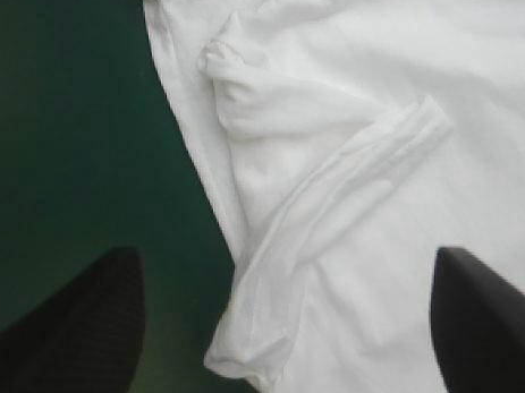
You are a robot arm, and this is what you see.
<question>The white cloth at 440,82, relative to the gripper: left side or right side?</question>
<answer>right</answer>
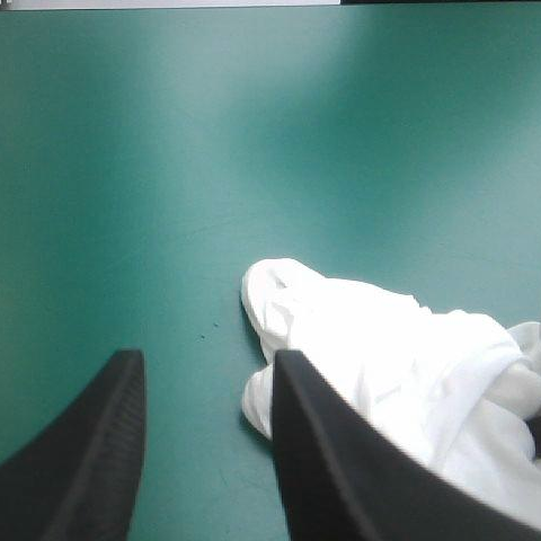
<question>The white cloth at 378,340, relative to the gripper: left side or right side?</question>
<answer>right</answer>
